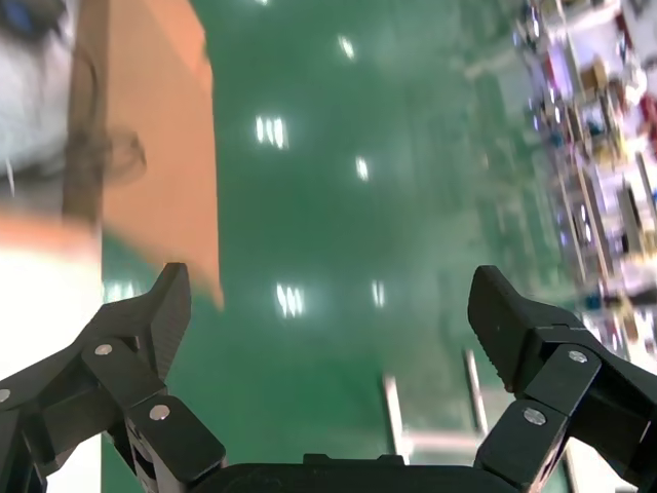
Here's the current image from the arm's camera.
Please report the distance between the lens and the surface at column 530, row 323. Roughly is fine. Don't use digits. -> twelve centimetres
How far into the scene is the surface at column 118, row 471, counting from the camera? Roughly is fine. Don't use digits. -> thirty centimetres
Please tell me the depth of the surface at column 508, row 439 as seen from the camera. Roughly is fine. Don't use digits. -> eight centimetres
Where along the depth axis is the surface at column 77, row 324, counting from the camera? Roughly is fine. Don't use digits. -> thirty centimetres
i need the depth for the surface at column 15, row 97
Roughly is fine. Don't use digits. -> thirty centimetres
